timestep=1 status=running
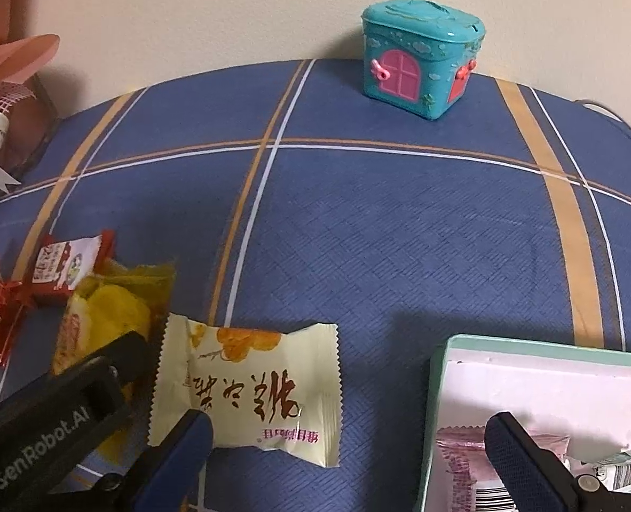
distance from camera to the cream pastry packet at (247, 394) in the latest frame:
0.126 meters
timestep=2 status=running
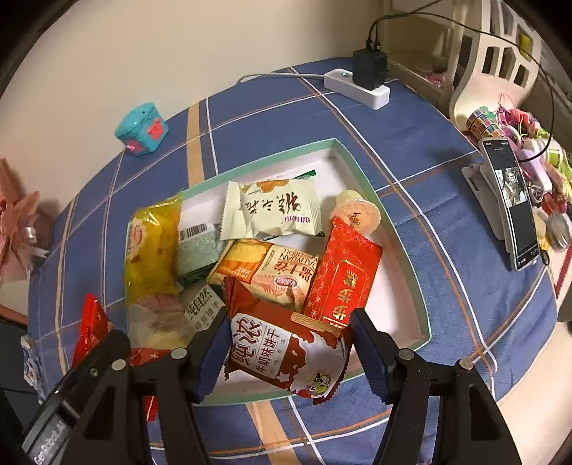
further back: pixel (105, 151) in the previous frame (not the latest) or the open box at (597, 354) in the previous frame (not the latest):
Pixel (105, 151) in the previous frame (not the latest)
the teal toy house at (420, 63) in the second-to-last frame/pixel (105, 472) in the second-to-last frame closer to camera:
Pixel (105, 472) in the second-to-last frame
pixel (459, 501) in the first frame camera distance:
0.084 meters
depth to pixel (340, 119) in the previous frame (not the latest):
0.241 meters
